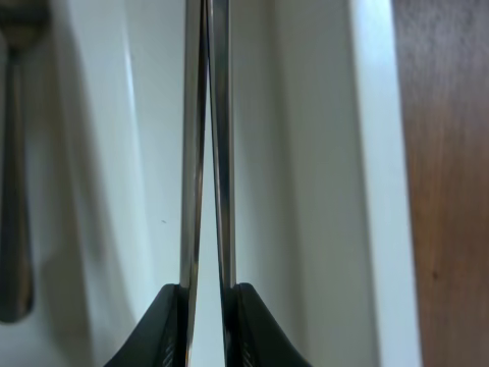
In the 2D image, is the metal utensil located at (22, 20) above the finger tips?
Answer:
Yes.
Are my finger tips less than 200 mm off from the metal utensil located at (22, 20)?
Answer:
Yes.
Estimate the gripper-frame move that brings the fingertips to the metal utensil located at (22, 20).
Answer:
79 mm left / 73 mm up / 84 mm forward.
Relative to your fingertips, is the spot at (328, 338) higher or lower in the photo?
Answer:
Lower.
